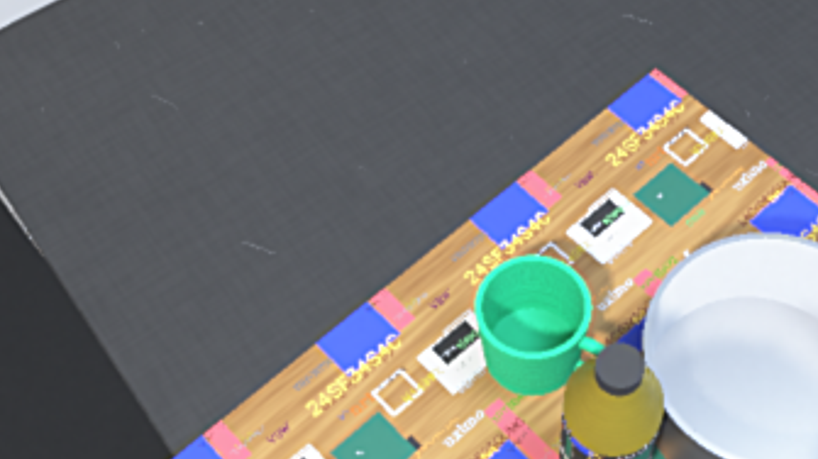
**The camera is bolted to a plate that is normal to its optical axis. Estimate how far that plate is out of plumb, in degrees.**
approx. 58 deg

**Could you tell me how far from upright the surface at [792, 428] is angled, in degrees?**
approx. 90 deg

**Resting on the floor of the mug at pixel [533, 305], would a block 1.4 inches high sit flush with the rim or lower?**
yes

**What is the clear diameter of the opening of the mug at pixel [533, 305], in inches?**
approx. 2.9 inches

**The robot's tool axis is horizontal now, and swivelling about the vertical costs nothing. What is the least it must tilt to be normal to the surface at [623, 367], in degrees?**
approx. 90 deg

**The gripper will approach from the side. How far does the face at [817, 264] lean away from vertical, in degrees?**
approx. 3 deg

